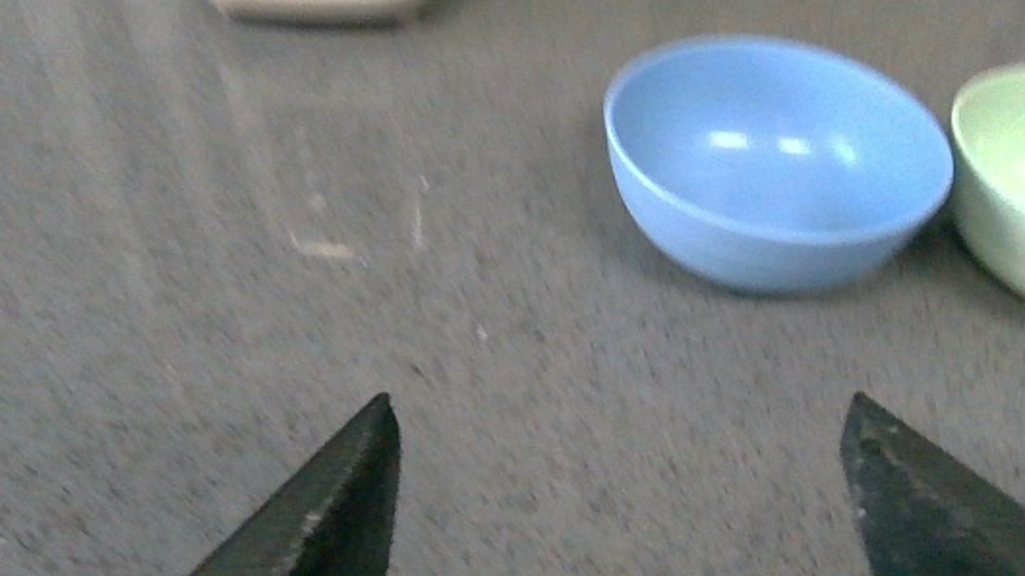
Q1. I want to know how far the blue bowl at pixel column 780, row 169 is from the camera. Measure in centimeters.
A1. 35.3 cm

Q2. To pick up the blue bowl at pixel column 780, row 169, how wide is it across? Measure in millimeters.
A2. 129 mm

